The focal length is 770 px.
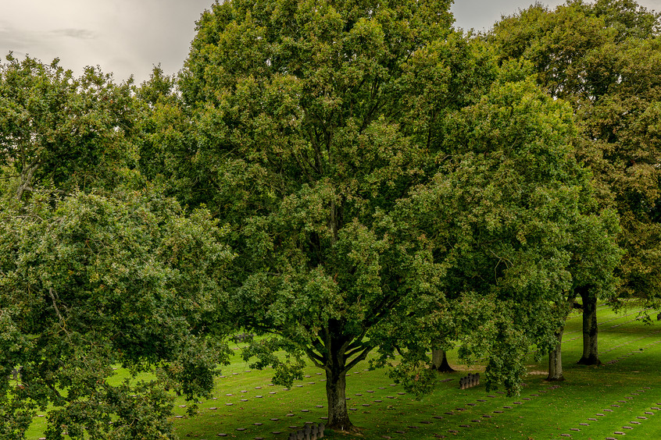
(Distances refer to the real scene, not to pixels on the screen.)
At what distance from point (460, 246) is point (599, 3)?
1090 inches

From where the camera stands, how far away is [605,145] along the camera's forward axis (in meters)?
38.2

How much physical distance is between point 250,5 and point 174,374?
1413cm

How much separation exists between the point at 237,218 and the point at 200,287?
190 inches

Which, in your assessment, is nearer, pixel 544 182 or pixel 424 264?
pixel 424 264

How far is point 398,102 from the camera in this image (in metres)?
26.0

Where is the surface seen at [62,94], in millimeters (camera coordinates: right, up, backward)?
(-6700, 3149, -18726)

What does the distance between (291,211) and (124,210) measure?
7.56 meters

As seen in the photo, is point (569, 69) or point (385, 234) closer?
point (385, 234)

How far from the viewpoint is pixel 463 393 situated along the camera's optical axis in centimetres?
3623

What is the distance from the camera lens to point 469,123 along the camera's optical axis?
25313 mm

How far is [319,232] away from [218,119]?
15.4 feet

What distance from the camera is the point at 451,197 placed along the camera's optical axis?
78.1ft

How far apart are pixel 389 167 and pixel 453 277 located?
4483 millimetres

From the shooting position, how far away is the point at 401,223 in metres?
23.5

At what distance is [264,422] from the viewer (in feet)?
97.1

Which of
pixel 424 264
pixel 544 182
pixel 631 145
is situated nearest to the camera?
pixel 424 264

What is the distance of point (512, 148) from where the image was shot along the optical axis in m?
25.9

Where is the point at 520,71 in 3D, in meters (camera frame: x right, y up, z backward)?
(6.45, 5.09, -28.07)

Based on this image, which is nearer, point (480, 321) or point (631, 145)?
point (480, 321)

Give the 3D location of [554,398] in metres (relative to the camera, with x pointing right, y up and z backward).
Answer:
(9.85, -8.00, -35.49)

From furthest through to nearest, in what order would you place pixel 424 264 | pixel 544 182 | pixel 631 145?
1. pixel 631 145
2. pixel 544 182
3. pixel 424 264

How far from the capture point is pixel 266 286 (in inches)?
906
